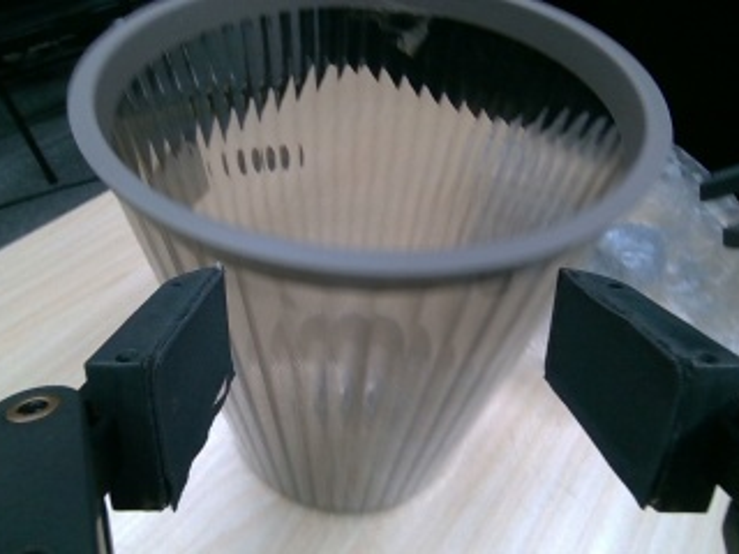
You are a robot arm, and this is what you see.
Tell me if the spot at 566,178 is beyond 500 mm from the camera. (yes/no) No.
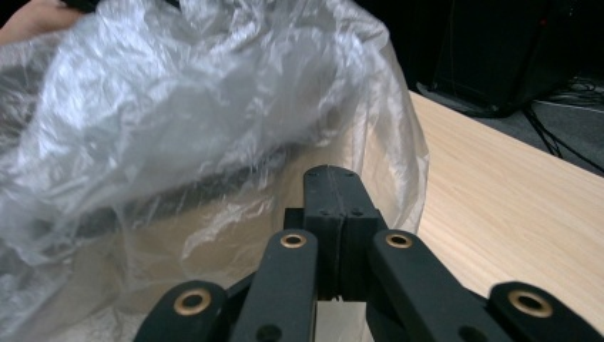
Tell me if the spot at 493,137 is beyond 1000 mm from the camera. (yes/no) No.
